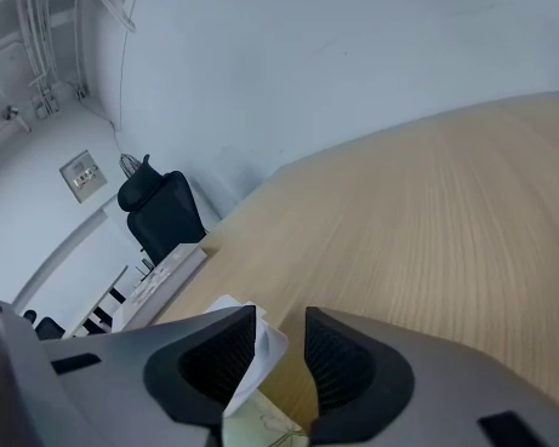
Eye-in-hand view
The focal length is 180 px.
<question>Which is closest to the camera between the surface at x=164, y=207 and the surface at x=124, y=175?
A. the surface at x=124, y=175
B. the surface at x=164, y=207</question>
<answer>B. the surface at x=164, y=207</answer>
<question>Which is closest to the camera between the surface at x=321, y=238 and the surface at x=286, y=333?
A. the surface at x=286, y=333
B. the surface at x=321, y=238</question>
<answer>A. the surface at x=286, y=333</answer>
<question>Which is closest to the camera between the surface at x=229, y=378 and the surface at x=280, y=179?
A. the surface at x=280, y=179
B. the surface at x=229, y=378</question>
<answer>B. the surface at x=229, y=378</answer>
<question>What's the z-distance of the surface at x=126, y=320 from the camera?
A. 17 centimeters
B. 47 centimeters
C. 78 centimeters
D. 28 centimeters</question>
<answer>D. 28 centimeters</answer>
<question>From the surface at x=164, y=207, how far is the surface at x=321, y=238?
A. 271 centimeters
B. 150 centimeters
C. 83 centimeters
D. 46 centimeters</question>
<answer>C. 83 centimeters</answer>
<question>I want to know how far the surface at x=229, y=378 is from the surface at x=280, y=179.
A. 26 centimeters
B. 17 centimeters
C. 58 centimeters
D. 39 centimeters</question>
<answer>C. 58 centimeters</answer>
